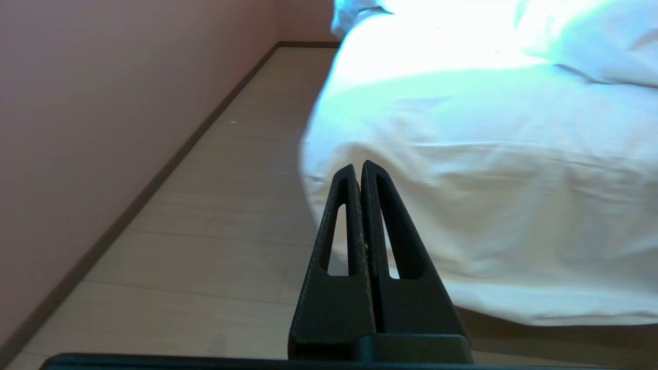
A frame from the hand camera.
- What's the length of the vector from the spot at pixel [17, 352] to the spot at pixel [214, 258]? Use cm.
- About 47.2 centimeters.
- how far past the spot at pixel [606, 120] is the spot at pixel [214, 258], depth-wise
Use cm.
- About 57.7 centimeters.
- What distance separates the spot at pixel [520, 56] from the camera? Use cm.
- About 55.1 centimeters.
